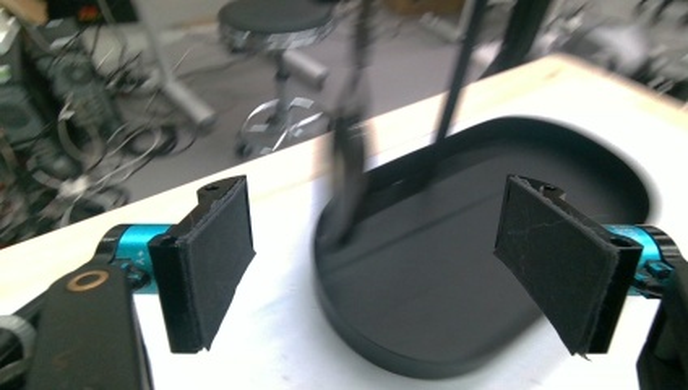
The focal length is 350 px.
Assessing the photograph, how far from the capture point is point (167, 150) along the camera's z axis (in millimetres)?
1319

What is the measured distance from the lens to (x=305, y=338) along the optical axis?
0.221 metres

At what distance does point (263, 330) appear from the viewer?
224 millimetres

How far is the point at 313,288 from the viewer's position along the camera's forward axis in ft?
0.803

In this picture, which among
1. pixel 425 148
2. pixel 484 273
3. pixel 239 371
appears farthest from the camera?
pixel 425 148

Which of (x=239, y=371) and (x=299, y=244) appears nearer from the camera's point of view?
(x=239, y=371)

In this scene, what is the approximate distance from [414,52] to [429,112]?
172.8cm

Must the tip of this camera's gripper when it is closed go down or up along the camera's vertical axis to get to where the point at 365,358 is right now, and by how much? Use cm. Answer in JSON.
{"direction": "down", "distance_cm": 9.0}

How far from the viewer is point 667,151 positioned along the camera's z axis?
367mm

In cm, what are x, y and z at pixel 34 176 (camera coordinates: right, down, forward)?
(-98.9, -6.0, 111.6)

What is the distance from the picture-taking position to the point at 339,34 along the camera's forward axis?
6.958ft

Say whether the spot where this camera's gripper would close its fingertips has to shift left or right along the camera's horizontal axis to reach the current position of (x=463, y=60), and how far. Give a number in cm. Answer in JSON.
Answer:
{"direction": "right", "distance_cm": 6.9}

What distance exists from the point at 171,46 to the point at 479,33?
2114 millimetres

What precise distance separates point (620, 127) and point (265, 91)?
4.791 ft

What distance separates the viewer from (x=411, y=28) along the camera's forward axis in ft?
7.337

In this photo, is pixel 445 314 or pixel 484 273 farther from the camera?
pixel 484 273

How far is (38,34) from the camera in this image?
117.1 cm

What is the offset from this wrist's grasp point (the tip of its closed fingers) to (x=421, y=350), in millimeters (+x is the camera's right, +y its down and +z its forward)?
(38, 88, 103)

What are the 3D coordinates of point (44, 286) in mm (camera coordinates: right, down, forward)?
(-206, 63, 240)

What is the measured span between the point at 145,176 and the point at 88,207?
0.634 ft

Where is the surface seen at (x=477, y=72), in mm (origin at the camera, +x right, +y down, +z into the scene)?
(700, -643, 1839)

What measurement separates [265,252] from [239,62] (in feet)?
5.836

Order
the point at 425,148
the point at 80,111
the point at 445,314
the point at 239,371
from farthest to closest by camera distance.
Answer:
the point at 80,111, the point at 425,148, the point at 445,314, the point at 239,371

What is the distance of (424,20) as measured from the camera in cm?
232.3

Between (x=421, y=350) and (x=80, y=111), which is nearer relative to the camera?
(x=421, y=350)

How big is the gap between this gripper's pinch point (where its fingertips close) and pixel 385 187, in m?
0.194

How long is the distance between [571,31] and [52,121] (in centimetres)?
215.5
